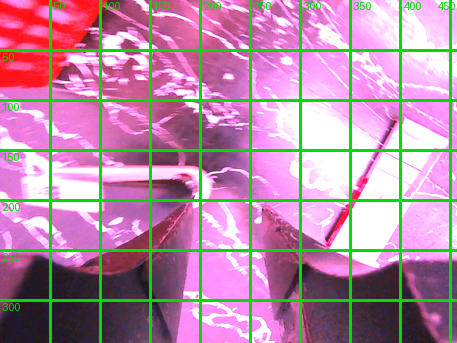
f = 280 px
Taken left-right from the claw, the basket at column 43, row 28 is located 13 cm to the left.
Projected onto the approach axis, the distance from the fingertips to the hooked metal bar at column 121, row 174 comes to 7 cm.
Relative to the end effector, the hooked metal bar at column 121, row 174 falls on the left.
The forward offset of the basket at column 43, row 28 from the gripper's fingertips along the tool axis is 12 cm.
